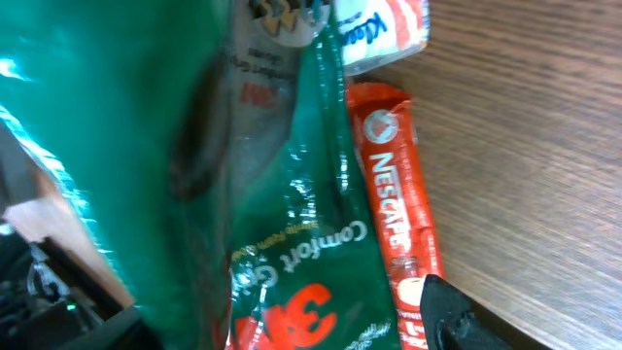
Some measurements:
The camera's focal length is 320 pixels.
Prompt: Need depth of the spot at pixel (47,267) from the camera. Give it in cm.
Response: Around 40.6 centimetres

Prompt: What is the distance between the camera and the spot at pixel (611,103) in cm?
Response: Around 11.0 centimetres

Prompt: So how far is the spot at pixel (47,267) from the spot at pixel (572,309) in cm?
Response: Around 53.2 centimetres

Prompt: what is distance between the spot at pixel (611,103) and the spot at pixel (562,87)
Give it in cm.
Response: Around 1.6 centimetres

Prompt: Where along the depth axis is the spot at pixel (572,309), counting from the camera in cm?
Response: Around 13.3 centimetres

